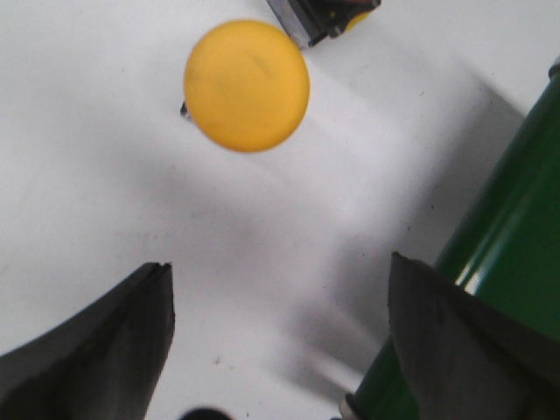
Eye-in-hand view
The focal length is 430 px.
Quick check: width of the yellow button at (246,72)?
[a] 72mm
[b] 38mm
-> b
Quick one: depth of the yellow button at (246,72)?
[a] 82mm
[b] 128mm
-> b
